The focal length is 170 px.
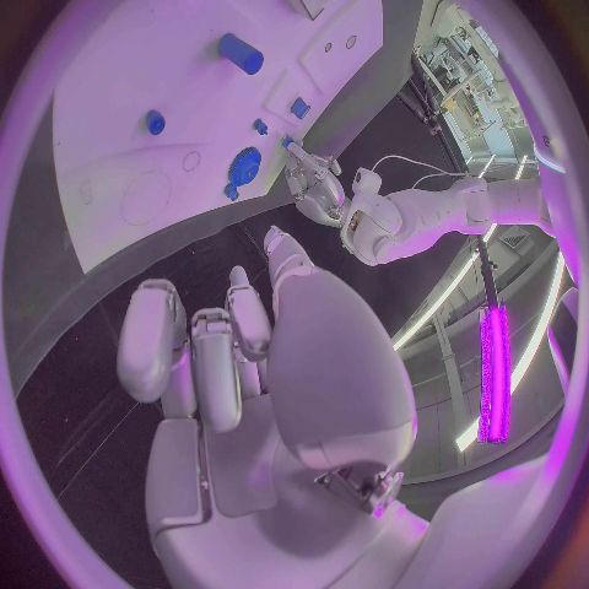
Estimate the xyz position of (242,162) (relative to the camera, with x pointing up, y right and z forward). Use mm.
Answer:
(160, -70, 216)

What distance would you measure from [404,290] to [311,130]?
0.858 meters

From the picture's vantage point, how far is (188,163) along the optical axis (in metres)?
0.151

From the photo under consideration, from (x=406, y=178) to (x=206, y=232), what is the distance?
0.785 m

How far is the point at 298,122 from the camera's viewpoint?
23.2cm

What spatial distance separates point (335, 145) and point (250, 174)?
0.405m

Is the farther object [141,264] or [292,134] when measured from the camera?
[292,134]

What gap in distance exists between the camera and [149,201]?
0.139 metres

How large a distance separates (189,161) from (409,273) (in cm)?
99.8

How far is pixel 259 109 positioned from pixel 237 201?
0.179 m

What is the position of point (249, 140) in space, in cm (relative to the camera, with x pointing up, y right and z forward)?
(18.2, -5.8, 20.1)

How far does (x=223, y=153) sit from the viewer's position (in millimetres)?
186

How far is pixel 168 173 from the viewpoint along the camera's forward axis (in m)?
0.136

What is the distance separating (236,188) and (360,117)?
0.466 metres

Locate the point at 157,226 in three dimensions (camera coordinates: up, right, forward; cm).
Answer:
(7.4, -18.0, 17.8)

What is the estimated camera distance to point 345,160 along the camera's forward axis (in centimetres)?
59.4

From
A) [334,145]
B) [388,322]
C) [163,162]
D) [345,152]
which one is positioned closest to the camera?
[163,162]

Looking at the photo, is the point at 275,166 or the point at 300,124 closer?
the point at 300,124

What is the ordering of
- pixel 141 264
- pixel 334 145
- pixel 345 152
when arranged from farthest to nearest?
pixel 345 152 → pixel 334 145 → pixel 141 264

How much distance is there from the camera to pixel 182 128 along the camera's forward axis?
107 mm

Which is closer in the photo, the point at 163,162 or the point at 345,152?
the point at 163,162

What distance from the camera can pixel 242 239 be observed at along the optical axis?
98.7 cm

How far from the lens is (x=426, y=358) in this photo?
6.690 feet
